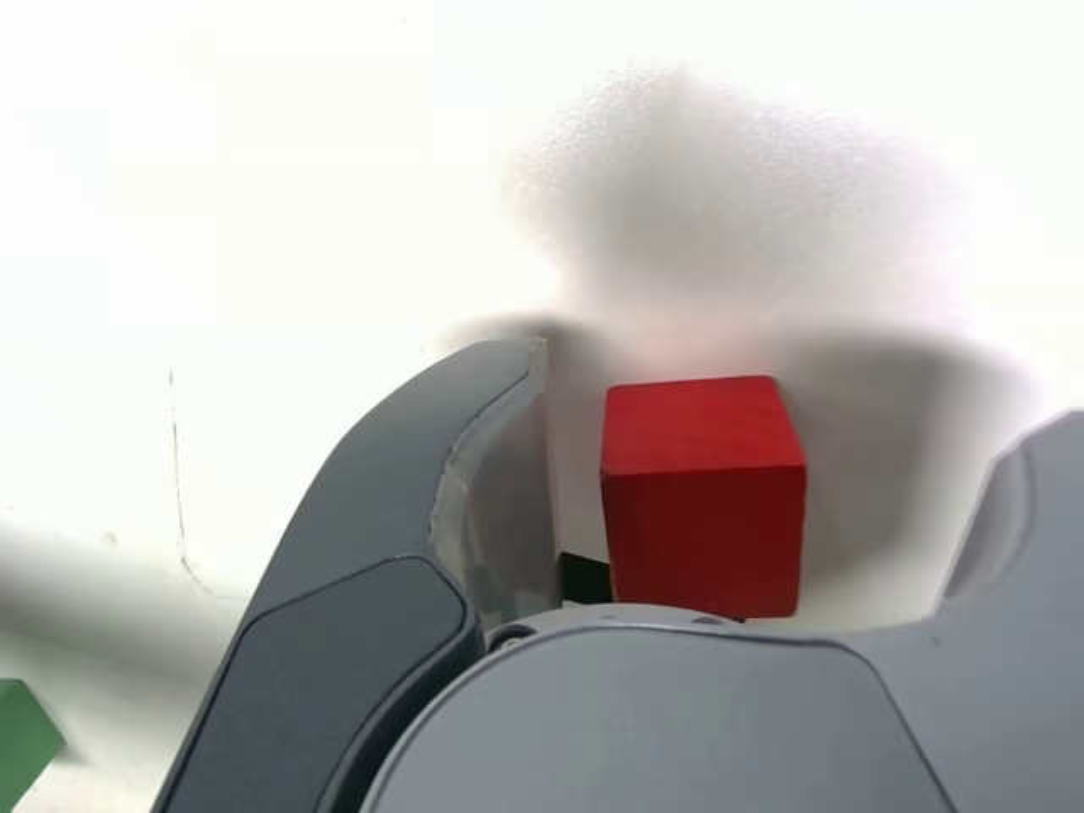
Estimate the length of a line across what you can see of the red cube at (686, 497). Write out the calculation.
Physical span ≈ 3.8 cm
Endpoints: (602, 497), (805, 497)
Span in the image = 805 − 602 = 203 px
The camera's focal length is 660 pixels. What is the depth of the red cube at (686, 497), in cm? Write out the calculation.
Distance from the camera = focal length × physical span ÷ span in the image = 660 × 3.8 ÷ 203 = 12.4 cm
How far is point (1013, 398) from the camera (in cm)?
15.4
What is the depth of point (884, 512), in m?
0.173
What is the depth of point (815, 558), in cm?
18.3
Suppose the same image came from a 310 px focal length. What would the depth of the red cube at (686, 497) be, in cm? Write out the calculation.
Distance from the camera = focal length × physical span ÷ span in the image = 310 × 3.8 ÷ 203 = 5.8 cm
